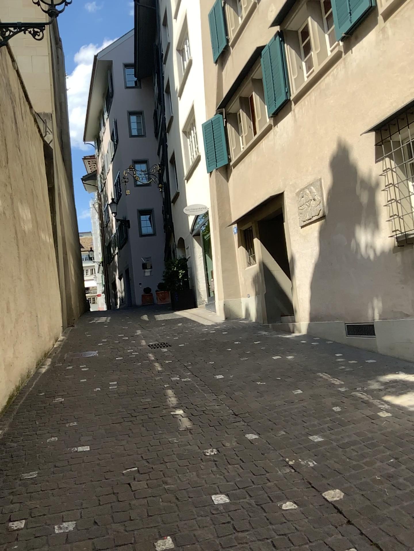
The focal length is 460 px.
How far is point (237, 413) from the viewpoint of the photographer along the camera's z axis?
4188 millimetres

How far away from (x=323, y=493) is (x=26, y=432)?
253 centimetres

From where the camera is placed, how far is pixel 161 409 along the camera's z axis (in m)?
4.39

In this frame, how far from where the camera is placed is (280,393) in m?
4.64

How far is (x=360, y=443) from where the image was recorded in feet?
11.0

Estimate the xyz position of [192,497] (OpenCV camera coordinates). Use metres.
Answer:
(-0.10, 1.34, 2.76)

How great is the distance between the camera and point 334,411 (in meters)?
4.05

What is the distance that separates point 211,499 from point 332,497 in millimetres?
706

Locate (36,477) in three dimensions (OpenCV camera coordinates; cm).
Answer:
(-115, 138, 310)

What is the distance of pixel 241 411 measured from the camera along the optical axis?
13.9 ft

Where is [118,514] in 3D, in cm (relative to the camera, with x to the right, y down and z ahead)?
(-51, 137, 261)

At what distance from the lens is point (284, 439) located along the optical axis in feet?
11.7

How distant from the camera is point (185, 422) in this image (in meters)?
4.03

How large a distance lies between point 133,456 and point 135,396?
148 cm

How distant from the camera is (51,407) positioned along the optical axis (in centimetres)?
456
